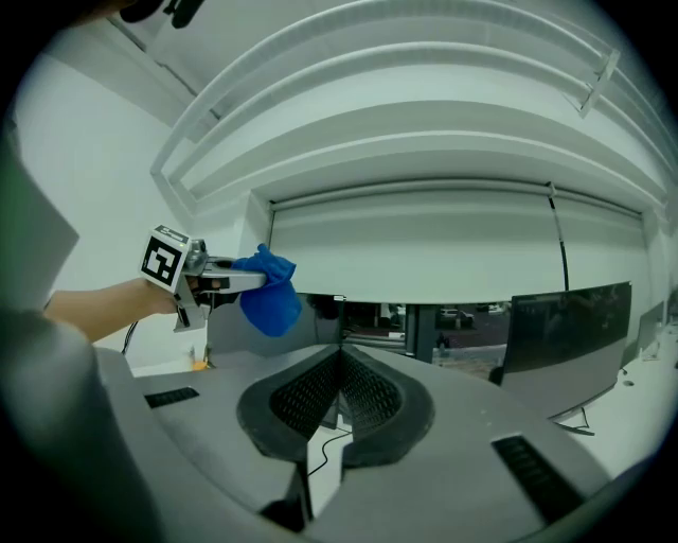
- Okay, how far behind the spot at 431,344 does the spot at 344,180 sit (centimetres)? Round it. Digits only.
= 18
- Camera-to-spot at 443,291 range (centimetres)? Round it. Digits only.
= 65
- how much behind the spot at 225,265 is the spot at 209,196
Give it in centimetres. Round it. Digits only.
= 87
- how far the spot at 488,288 from the spot at 209,196
Give it in centimetres. Round it. Digits only.
= 206
